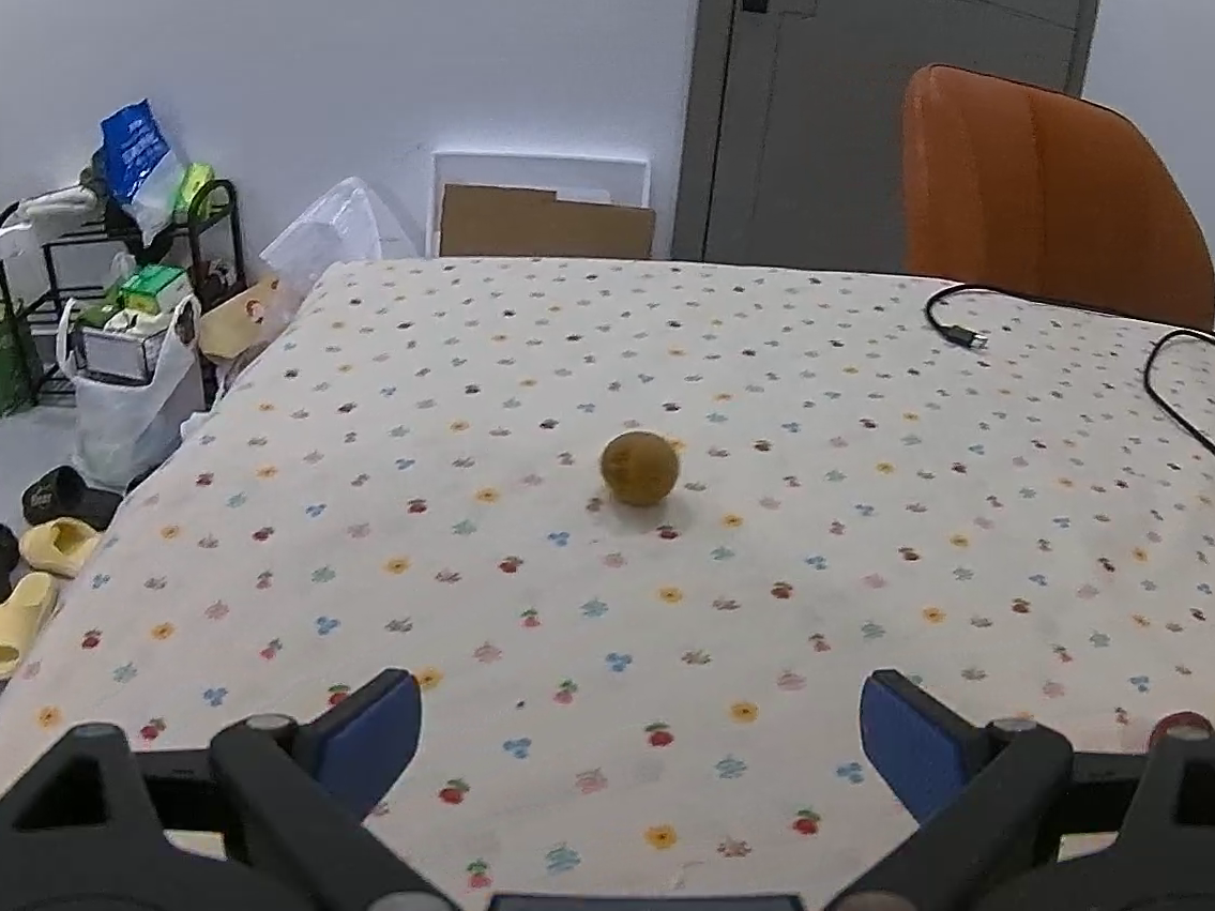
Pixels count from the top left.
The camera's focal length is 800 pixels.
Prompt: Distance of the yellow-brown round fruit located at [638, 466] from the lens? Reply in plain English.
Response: Around 0.278 m.

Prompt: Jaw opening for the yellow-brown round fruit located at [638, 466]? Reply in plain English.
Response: It measures about 0.028 m.

